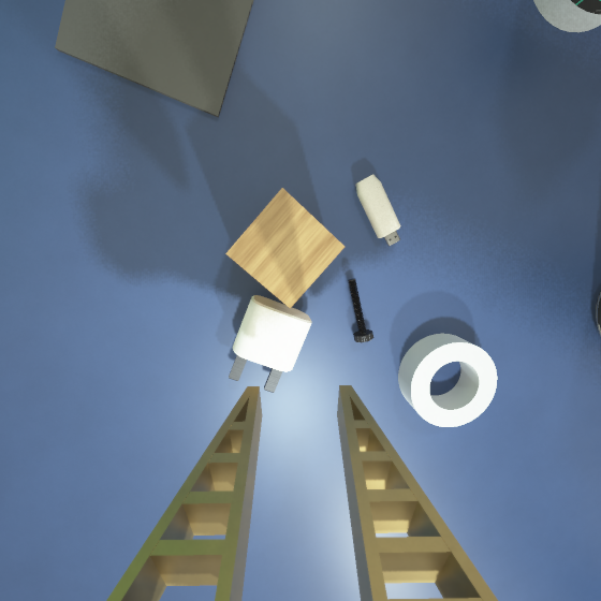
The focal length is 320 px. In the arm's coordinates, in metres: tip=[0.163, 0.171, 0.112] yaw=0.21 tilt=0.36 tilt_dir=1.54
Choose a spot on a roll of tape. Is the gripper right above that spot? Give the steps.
Roll of tape: pixel (463, 394)
Where the gripper would land: (291, 361)
Gap right in the image ≈ 0.112 m
Gap up in the image ≈ -0.033 m
Image right, in the arm's axes = (cos(yaw), sin(yaw)) = (cos(0.21), sin(0.21)) = (0.978, 0.208)
Image up, in the arm's axes = (-sin(yaw), cos(yaw)) = (-0.208, 0.978)
Move = gap right · image right + gap up · image up = 0.112 · (0.978, 0.208) + (-0.033) · (-0.208, 0.978) = (0.116, -0.009) m
New position = tip + move = (0.163, 0.171) + (0.116, -0.009) = (0.279, 0.162) m
Distance to move = √(0.116² + (-0.009)²) = 0.116 m
Lined up (within 0.02 m)? 0.116 ≥ 0.02, so no
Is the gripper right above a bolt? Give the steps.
Bolt: pixel (358, 316)
Where the gripper would land: (291, 361)
Gap right in the image ≈ 0.042 m
Gap up in the image ≈ 0.021 m
Image right, in the arm's axes = (cos(yaw), sin(yaw)) = (cos(0.21), sin(0.21)) = (0.978, 0.208)
Image up, in the arm's axes = (-sin(yaw), cos(yaw)) = (-0.208, 0.978)
Move = gap right · image right + gap up · image up = 0.042 · (0.978, 0.208) + 0.021 · (-0.208, 0.978) = (0.037, 0.029) m
New position = tip + move = (0.163, 0.171) + (0.037, 0.029) = (0.200, 0.200) m
Distance to move = √(0.037² + 0.029²) = 0.047 m
Lined up (within 0.02 m)? 0.047 ≥ 0.02, so no
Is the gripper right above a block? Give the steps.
Block: pixel (286, 248)
Where the gripper would land: (291, 361)
Gap right in the image ≈ -0.004 m
Gap up in the image ≈ 0.062 m
Image right, in the arm's axes = (cos(yaw), sin(yaw)) = (cos(0.21), sin(0.21)) = (0.978, 0.208)
Image up, in the arm's axes = (-sin(yaw), cos(yaw)) = (-0.208, 0.978)
Move = gap right · image right + gap up · image up = -0.004 · (0.978, 0.208) + 0.062 · (-0.208, 0.978) = (-0.017, 0.060) m
New position = tip + move = (0.163, 0.171) + (-0.017, 0.060) = (0.146, 0.231) m
Distance to move = √((-0.017)² + 0.060²) = 0.062 m
Lined up (within 0.02 m)? 0.062 ≥ 0.02, so no
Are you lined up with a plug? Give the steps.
Plug: pixel (269, 338)
Where the gripper would land: (291, 361)
Gap right in the image ≈ -0.012 m
Gap up in the image ≈ 0.014 m
Image right, in the arm's axes = (cos(yaw), sin(yaw)) = (cos(0.21), sin(0.21)) = (0.978, 0.208)
Image up, in the arm's axes = (-sin(yaw), cos(yaw)) = (-0.208, 0.978)
Move = gap right · image right + gap up · image up = -0.012 · (0.978, 0.208) + 0.014 · (-0.208, 0.978) = (-0.015, 0.011) m
New position = tip + move = (0.163, 0.171) + (-0.015, 0.011) = (0.148, 0.182) m
Distance to move = √((-0.015)² + 0.011²) = 0.019 m
Lined up (within 0.02 m)? 0.019 < 0.02, so yes
